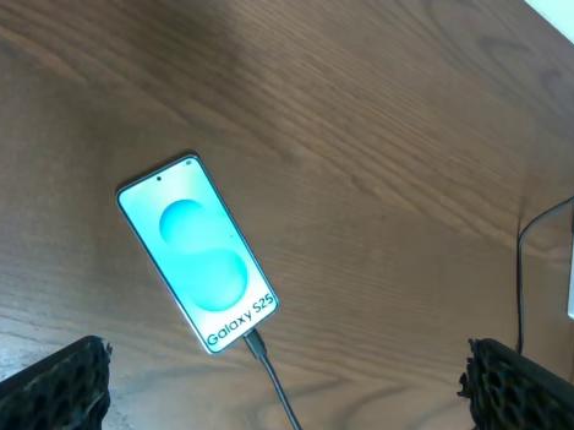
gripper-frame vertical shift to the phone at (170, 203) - 4.7 centimetres down
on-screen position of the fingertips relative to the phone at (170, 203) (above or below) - below
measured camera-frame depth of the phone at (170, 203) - 29.8 centimetres
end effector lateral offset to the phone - 8.7 centimetres left
